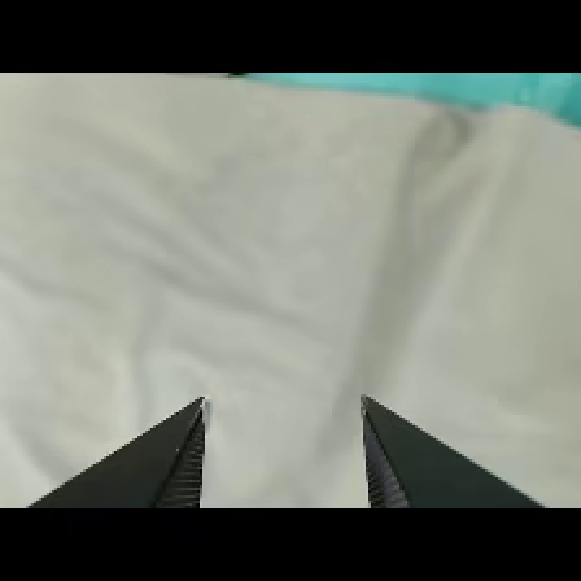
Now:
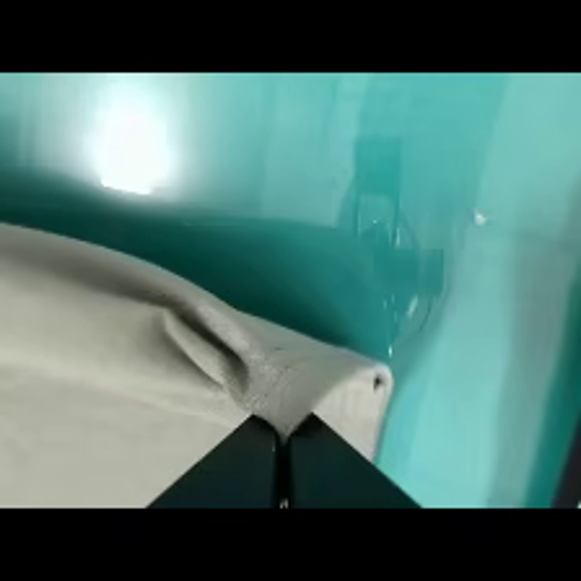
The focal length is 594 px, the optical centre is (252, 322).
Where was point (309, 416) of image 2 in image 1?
on the gripper
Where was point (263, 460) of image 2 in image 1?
on the gripper
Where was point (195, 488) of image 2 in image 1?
on the gripper
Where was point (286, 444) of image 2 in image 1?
on the gripper
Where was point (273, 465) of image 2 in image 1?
on the gripper
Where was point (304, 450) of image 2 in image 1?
on the gripper
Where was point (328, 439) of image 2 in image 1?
on the gripper
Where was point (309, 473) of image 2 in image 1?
on the gripper
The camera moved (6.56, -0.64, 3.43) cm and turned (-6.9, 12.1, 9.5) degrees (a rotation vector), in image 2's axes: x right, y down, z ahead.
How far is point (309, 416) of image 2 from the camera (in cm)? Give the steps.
Same point in image 1: it moves with the camera, so can't triangulate
Depth ≈ 15.4 cm
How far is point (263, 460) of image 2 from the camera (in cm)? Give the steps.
Same point in image 1: it moves with the camera, so can't triangulate
Depth ≈ 12.5 cm
